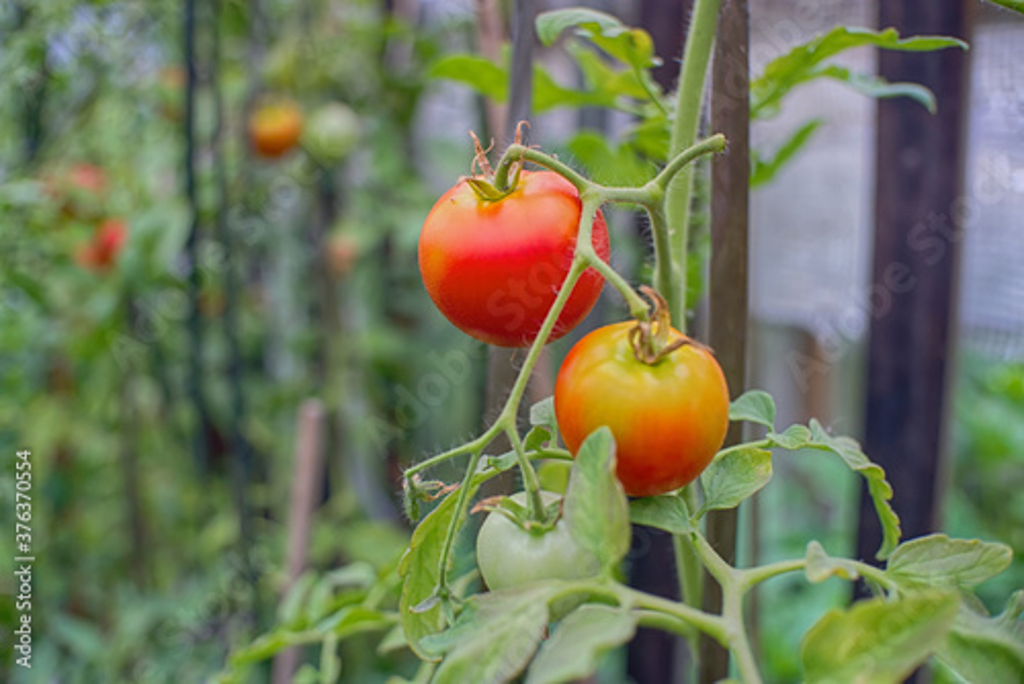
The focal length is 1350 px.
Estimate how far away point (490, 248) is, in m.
0.448
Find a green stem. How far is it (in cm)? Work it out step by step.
Pixel: (455, 525)
Edges: (439, 596), (478, 449)
Span in pixels = sqrt((478 - 439)^2 + (596 - 449)^2) = 152 px
Real span ≈ 4.9 cm
Distance from the camera = focal length * real span / span in pixels = 1350 * 4.9 / 152 = 43.5 cm
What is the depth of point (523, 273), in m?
0.448
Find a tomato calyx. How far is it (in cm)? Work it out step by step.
Pixel: (523, 513)
Edges: (476, 504), (558, 521)
Span in pixels = sqrt((558 - 476)^2 + (521 - 504)^2) = 84 px
Real span ≈ 2.7 cm
Distance from the camera = focal length * real span / span in pixels = 1350 * 2.7 / 84 = 43.4 cm
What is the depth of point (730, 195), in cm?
53.4
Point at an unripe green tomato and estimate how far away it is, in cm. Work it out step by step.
Pixel: (529, 551)
Edges: (478, 545), (599, 562)
Span in pixels = sqrt((599 - 478)^2 + (562 - 545)^2) = 122 px
Real span ≈ 3.9 cm
Distance from the camera = focal length * real span / span in pixels = 1350 * 3.9 / 122 = 43.2 cm
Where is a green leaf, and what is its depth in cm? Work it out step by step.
Pixel: (822, 52)
Edges: (750, 87), (957, 39)
Span in pixels = sqrt((957 - 750)^2 + (87 - 39)^2) = 212 px
Real span ≈ 8.7 cm
Distance from the camera = focal length * real span / span in pixels = 1350 * 8.7 / 212 = 55.4 cm
